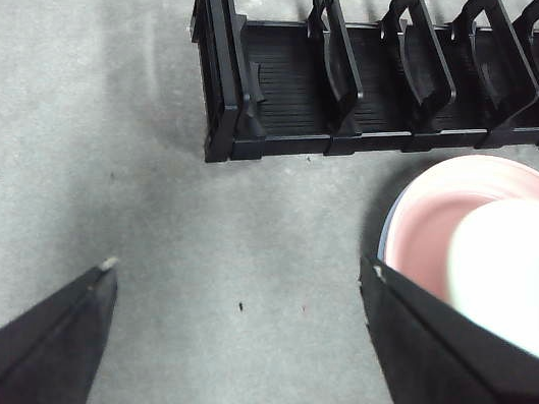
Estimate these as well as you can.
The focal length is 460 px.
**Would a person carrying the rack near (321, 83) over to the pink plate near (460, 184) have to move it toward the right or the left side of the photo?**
right

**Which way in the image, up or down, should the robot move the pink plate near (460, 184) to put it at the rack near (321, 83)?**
up

